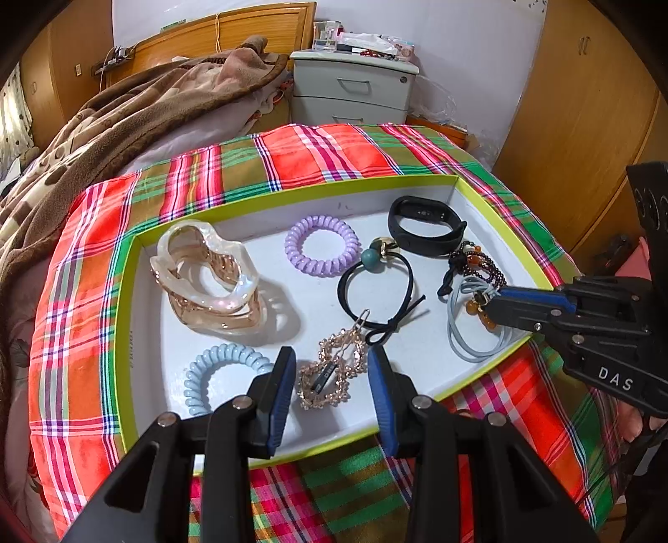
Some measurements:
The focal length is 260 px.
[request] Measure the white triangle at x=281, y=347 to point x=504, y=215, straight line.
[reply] Not found.
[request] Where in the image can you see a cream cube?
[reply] No cream cube in view.
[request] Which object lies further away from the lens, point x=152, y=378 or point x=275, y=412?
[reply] Point x=152, y=378.
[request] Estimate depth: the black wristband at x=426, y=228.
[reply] 0.202 metres.
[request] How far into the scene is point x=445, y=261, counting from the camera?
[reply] 0.183 metres.
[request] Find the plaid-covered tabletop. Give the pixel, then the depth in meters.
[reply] x=317, y=155, 0.242 metres
